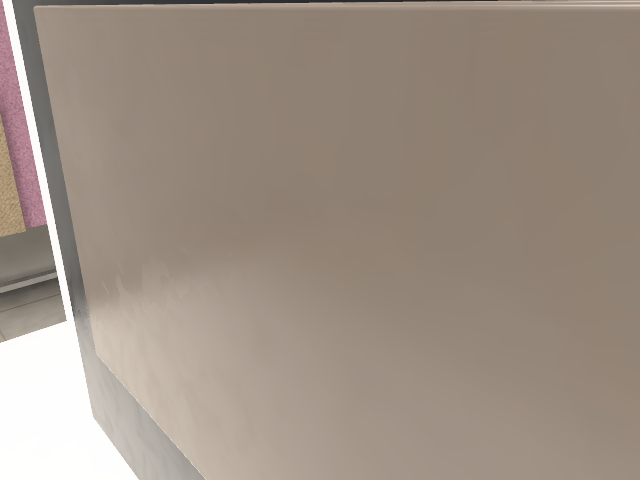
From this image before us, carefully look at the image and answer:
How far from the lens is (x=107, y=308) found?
0.364 meters

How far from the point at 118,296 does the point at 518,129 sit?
0.935 feet

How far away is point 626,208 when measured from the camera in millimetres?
101

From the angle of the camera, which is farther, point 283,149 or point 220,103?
point 220,103

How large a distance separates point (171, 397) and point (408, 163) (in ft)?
0.758

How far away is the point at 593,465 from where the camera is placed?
12.0cm

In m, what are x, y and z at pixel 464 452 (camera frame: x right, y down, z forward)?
(0.038, 0.056, 0.149)

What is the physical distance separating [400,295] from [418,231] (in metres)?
0.021

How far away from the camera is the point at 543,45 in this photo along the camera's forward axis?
105 mm

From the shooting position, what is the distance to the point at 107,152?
0.293 metres

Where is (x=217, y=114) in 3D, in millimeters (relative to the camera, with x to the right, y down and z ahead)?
(-37, -45, 200)

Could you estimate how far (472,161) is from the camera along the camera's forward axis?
0.124 m

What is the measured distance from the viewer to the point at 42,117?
377mm

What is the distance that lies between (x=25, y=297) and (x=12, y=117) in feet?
3.712

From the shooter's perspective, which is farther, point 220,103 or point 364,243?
point 220,103

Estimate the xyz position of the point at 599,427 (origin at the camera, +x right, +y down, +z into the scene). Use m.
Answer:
(0.058, 0.039, 0.117)

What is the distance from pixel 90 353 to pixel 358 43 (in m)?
0.382

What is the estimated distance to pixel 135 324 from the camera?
329mm

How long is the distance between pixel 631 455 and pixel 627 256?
4.2 cm

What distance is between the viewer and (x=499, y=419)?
0.448 ft

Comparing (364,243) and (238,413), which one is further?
(238,413)

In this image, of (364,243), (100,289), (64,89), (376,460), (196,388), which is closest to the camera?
(364,243)

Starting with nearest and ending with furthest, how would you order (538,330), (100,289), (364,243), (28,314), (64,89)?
(538,330), (364,243), (64,89), (100,289), (28,314)
